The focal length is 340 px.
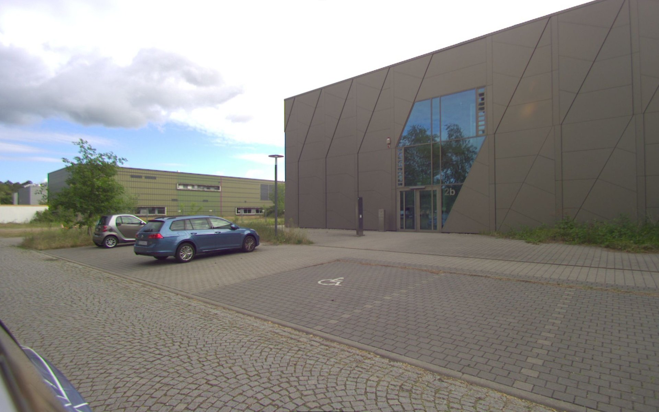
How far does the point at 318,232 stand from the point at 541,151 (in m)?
12.4

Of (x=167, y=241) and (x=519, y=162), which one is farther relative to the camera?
(x=519, y=162)

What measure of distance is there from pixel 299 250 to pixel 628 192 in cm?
1335

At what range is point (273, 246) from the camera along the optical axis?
1491 centimetres

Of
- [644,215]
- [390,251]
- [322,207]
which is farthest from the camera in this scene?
[322,207]

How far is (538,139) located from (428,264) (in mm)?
10527

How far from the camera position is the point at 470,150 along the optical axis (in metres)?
43.0

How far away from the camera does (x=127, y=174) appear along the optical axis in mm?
67703

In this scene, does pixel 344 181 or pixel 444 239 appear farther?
pixel 344 181

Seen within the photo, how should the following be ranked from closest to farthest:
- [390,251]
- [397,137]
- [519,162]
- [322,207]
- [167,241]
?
[167,241]
[390,251]
[519,162]
[397,137]
[322,207]

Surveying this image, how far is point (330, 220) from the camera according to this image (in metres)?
23.7

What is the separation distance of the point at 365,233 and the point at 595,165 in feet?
36.0

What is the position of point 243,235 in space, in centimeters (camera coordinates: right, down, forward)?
(-304, 111, 1293)

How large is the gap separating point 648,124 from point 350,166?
47.1ft

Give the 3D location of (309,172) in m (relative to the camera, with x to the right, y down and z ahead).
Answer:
(-1.07, -2.29, 25.15)

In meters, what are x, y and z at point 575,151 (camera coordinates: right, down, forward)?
(10.90, -2.23, 14.86)

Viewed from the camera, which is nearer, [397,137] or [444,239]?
[444,239]

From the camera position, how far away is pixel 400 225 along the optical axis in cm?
2033

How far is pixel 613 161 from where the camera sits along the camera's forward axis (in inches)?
552

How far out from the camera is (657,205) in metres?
13.2

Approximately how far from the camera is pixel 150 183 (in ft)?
233

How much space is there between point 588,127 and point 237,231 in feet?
49.9

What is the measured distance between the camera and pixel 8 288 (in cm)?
709
